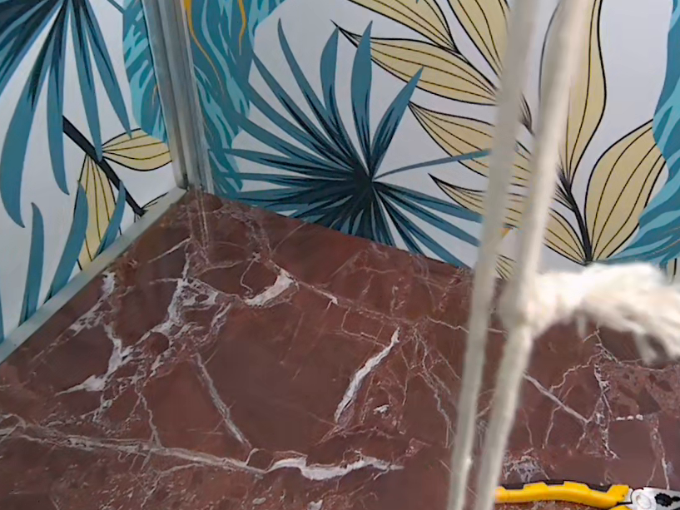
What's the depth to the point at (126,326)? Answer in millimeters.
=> It's 608 millimeters away.
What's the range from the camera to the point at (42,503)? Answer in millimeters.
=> I'd say 469 millimeters.
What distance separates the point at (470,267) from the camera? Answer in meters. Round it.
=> Roughly 0.74 meters.
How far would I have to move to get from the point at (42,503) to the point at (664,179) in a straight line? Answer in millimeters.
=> Looks like 662 millimeters.
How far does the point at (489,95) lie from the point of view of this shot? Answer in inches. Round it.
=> Roughly 24 inches from the viewpoint.
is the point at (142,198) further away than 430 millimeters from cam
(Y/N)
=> Y.
